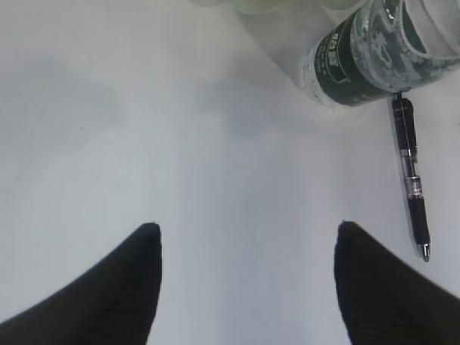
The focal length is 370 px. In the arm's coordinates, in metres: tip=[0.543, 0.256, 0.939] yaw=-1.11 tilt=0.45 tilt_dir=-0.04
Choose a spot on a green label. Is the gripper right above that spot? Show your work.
Green label: at (338, 76)
Spot straight below the gripper: (197, 197)
Error right in the picture ≈ 0.081 m
Error up in the picture ≈ 0.083 m
Picture right, in the arm's axes = (cos(yaw), sin(yaw)) = (cos(-1.11), sin(-1.11)) = (0.445, -0.896)
Picture up, in the arm's axes = (-sin(yaw), cos(yaw)) = (0.896, 0.445)
Move = error right · picture right + error up · picture up = 0.081 · (0.445, -0.896) + 0.083 · (0.896, 0.445) = (0.110, -0.036) m
Target = tip + move = (0.543, 0.256) + (0.110, -0.036) = (0.653, 0.220) m
Length of the move = √(0.110² + (-0.036)²) = 0.116 m
Lined up (within 0.02 m)? 0.116 ≥ 0.02, so no
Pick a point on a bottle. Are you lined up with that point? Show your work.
Bottle: at (418, 31)
Spot straight below the gripper: (197, 197)
Error right in the picture ≈ 0.085 m
Error up in the picture ≈ 0.088 m
Picture right, in the arm's axes = (cos(yaw), sin(yaw)) = (cos(-1.11), sin(-1.11)) = (0.445, -0.896)
Picture up, in the arm's axes = (-sin(yaw), cos(yaw)) = (0.896, 0.445)
Move = error right · picture right + error up · picture up = 0.085 · (0.445, -0.896) + 0.088 · (0.896, 0.445) = (0.117, -0.037) m
Target = tip + move = (0.543, 0.256) + (0.117, -0.037) = (0.660, 0.219) m
Length of the move = √(0.117² + (-0.037)²) = 0.123 m
Lined up (within 0.02 m)? 0.123 ≥ 0.02, so no
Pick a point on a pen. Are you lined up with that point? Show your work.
Pen: at (402, 108)
Spot straight below the gripper: (197, 197)
Error right in the picture ≈ 0.168 m
Error up in the picture ≈ 0.073 m
Picture right, in the arm's axes = (cos(yaw), sin(yaw)) = (cos(-1.11), sin(-1.11)) = (0.445, -0.896)
Picture up, in the arm's axes = (-sin(yaw), cos(yaw)) = (0.896, 0.445)
Move = error right · picture right + error up · picture up = 0.168 · (0.445, -0.896) + 0.073 · (0.896, 0.445) = (0.140, -0.118) m
Target = tip + move = (0.543, 0.256) + (0.140, -0.118) = (0.683, 0.138) m
Length of the move = √(0.140² + (-0.118)²) = 0.183 m
Lined up (within 0.02 m)? 0.183 ≥ 0.02, so no
